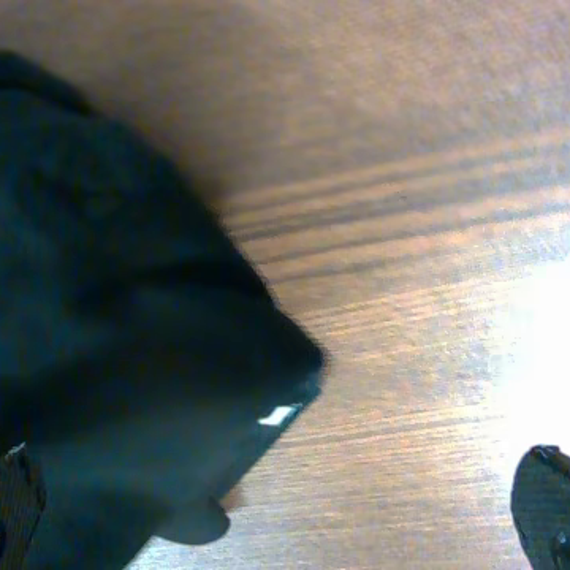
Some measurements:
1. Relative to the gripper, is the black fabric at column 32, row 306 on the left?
yes
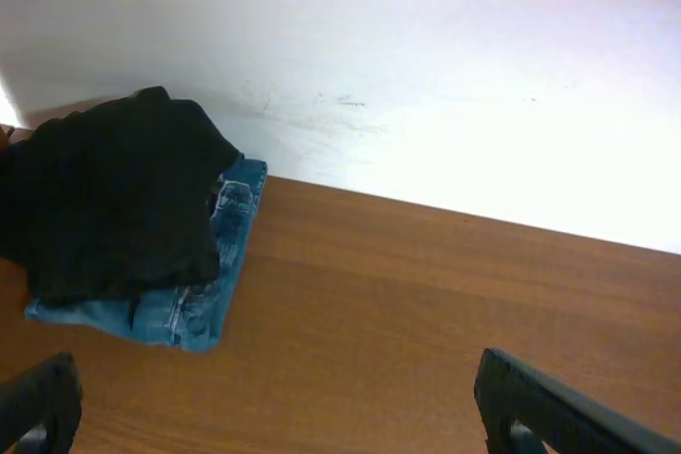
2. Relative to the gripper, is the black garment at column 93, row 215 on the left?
yes
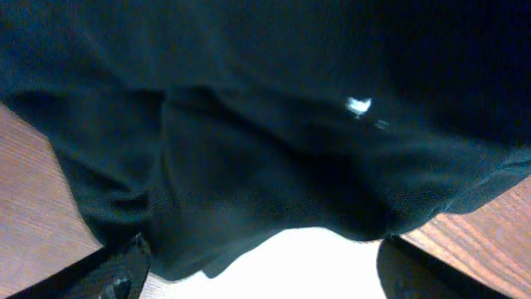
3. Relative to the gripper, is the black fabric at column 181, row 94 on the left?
yes
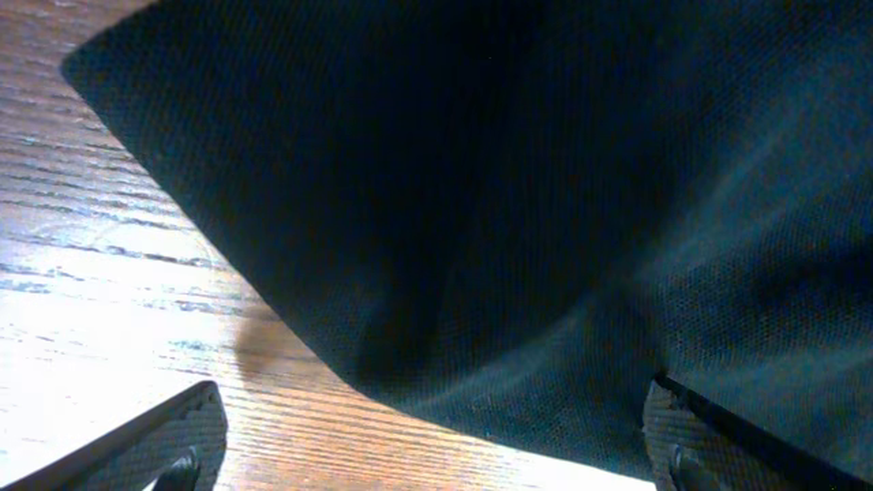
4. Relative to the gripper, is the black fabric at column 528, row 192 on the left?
no
